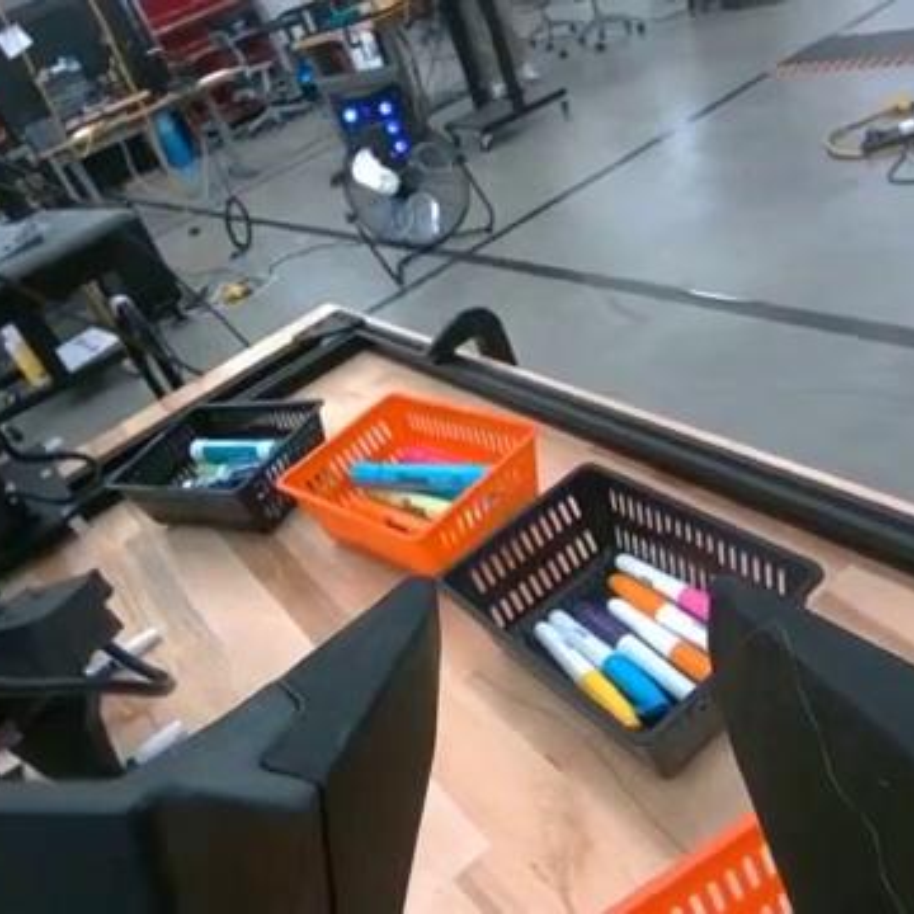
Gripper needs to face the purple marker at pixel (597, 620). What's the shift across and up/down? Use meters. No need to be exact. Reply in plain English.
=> 0.04 metres to the right and 0.17 metres down to line up with the purple marker at pixel (597, 620).
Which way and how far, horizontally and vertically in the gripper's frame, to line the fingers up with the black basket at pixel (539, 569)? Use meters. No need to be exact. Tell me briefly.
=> Shift 0.01 metres to the right and 0.16 metres down.
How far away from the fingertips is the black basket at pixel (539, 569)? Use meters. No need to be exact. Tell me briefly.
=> 0.34 metres away.
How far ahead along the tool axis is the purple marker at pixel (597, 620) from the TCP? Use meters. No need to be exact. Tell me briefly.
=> 0.27 metres in the pointing direction.
